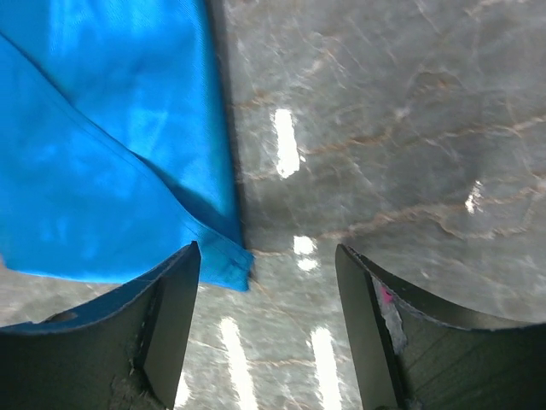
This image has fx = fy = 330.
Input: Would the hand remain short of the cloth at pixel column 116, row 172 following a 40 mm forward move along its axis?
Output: Yes.
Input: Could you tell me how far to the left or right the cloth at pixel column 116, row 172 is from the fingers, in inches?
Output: 3.2 in left.
